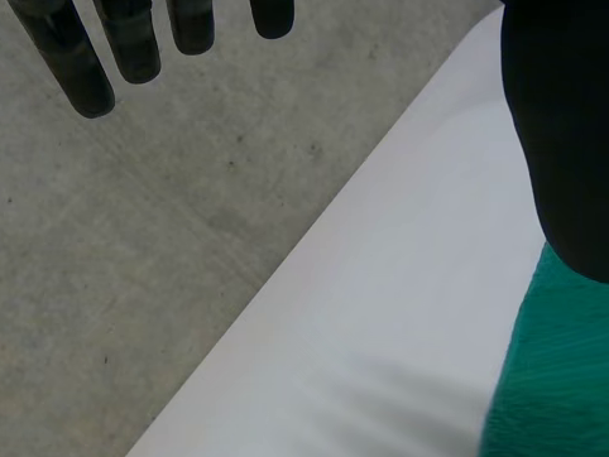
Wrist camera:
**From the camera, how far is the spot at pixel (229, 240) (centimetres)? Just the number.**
70.3

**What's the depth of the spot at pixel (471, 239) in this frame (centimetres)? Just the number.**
39.9

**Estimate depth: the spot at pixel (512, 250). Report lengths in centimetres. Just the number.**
35.2

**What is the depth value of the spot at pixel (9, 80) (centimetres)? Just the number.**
59.3

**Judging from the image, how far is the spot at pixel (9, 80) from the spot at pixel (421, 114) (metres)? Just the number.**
0.566

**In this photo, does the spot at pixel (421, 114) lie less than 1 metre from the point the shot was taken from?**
yep

